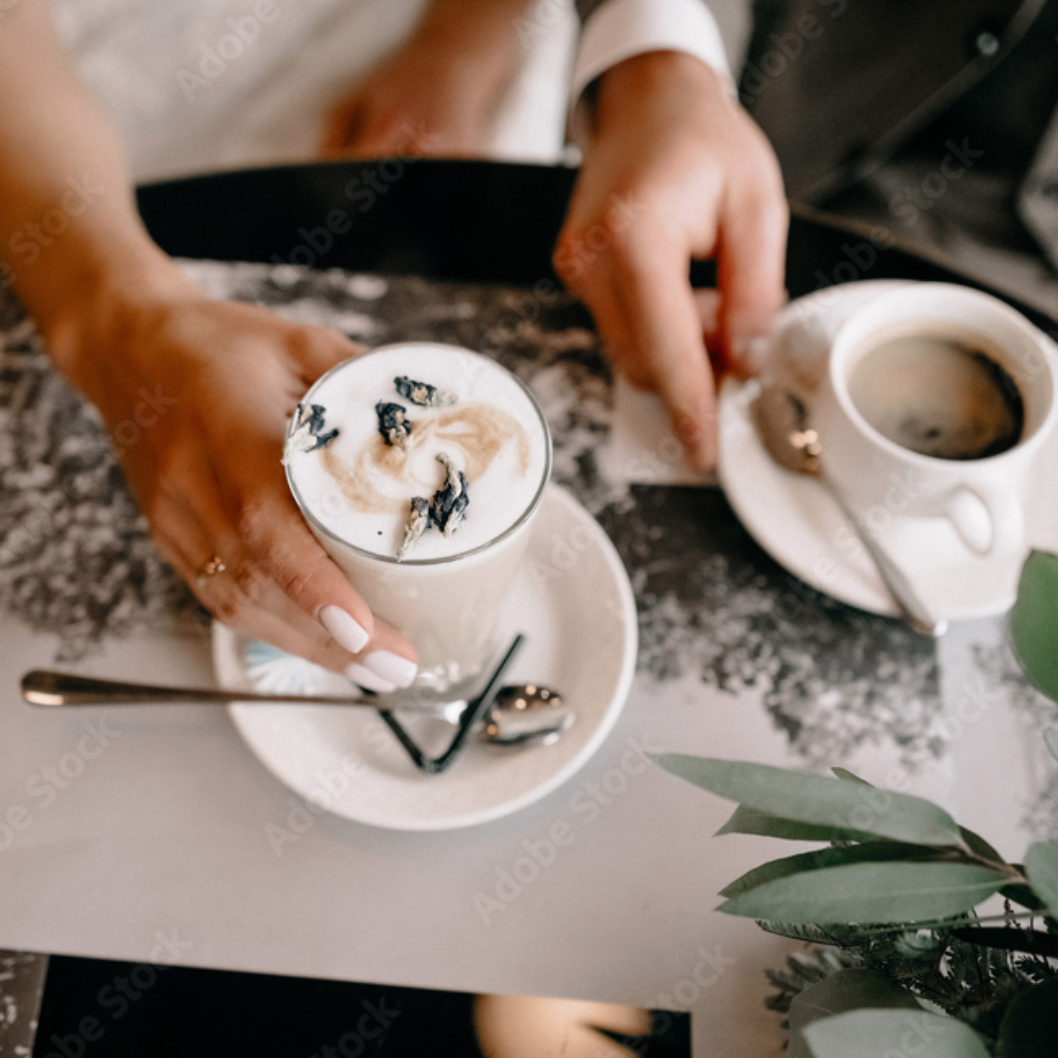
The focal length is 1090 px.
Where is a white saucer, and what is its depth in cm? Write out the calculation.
Pixel: (483, 777)
Edges: (277, 777), (636, 617)
Size in the image = √((636 - 277)² + (777 - 617)²) = 393 px
Real size ≈ 12.9 cm
Distance from the camera = focal length · real size / size in the image = 1090 · 12.9 / 393 = 35.8 cm
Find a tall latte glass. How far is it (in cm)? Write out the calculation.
Pixel: (425, 493)
Edges: (393, 345), (465, 682)
Size in the image = √((465 - 393)² + (682 - 345)²) = 345 px
Real size ≈ 9.7 cm
Distance from the camera = focal length · real size / size in the image = 1090 · 9.7 / 345 = 30.6 cm
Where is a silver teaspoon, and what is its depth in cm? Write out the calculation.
Pixel: (499, 723)
Edges: (18, 684), (573, 718)
Size in the image = √((573 - 18)² + (718 - 684)²) = 556 px
Real size ≈ 18.1 cm
Distance from the camera = focal length · real size / size in the image = 1090 · 18.1 / 556 = 35.5 cm
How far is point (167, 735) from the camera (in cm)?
36.5
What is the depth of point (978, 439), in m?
0.37
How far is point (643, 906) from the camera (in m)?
0.34
